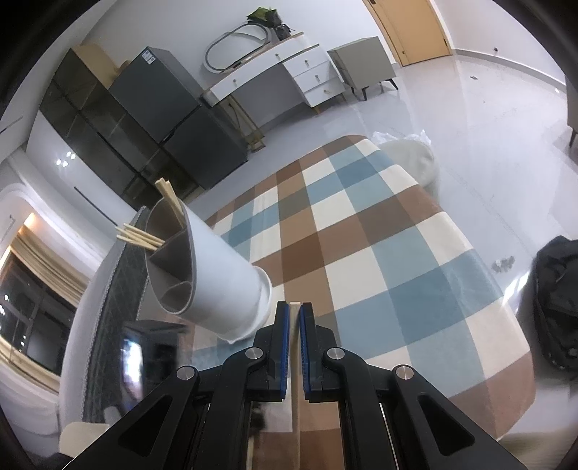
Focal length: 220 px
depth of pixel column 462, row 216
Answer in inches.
21.4
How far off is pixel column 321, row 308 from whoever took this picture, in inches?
9.7
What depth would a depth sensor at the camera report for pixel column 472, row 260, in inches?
6.9
